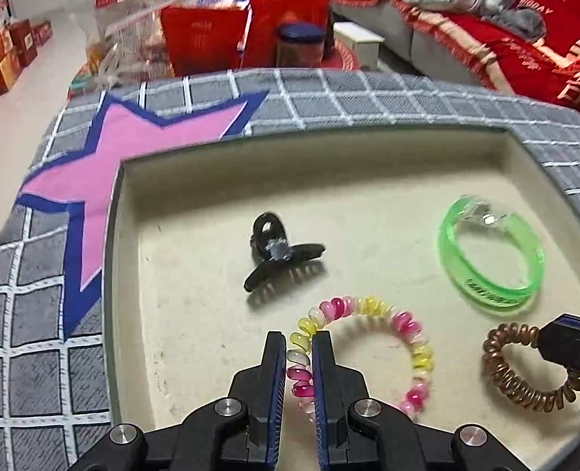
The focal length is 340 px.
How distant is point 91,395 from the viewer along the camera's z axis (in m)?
0.12

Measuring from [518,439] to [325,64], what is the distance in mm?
838

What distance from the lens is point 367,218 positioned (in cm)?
19.6

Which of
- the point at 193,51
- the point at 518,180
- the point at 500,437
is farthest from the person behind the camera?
the point at 193,51

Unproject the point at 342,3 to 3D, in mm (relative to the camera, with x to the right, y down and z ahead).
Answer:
(297, -1386, 1659)

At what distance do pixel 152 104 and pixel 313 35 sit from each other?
407 millimetres

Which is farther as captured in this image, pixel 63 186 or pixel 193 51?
pixel 193 51

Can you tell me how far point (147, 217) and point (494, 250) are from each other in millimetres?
214

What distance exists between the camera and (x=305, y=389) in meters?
0.12

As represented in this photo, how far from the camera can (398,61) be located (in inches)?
59.08

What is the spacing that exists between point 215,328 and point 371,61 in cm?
167.5

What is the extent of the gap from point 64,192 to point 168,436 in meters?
0.20

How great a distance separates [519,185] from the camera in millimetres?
231

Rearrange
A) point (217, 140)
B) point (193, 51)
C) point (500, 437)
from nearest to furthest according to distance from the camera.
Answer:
point (500, 437), point (217, 140), point (193, 51)

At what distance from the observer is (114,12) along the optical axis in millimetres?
536

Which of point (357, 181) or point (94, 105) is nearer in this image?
point (357, 181)

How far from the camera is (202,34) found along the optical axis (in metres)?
0.51

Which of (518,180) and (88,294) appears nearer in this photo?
(88,294)

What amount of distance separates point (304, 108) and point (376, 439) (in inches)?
10.39

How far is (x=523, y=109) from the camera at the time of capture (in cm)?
34.1

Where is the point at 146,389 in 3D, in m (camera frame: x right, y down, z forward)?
(-0.063, 0.067, 0.128)

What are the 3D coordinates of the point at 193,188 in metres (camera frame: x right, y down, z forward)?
(-0.055, -0.027, 0.190)

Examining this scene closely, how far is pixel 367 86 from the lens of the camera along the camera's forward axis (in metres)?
0.31
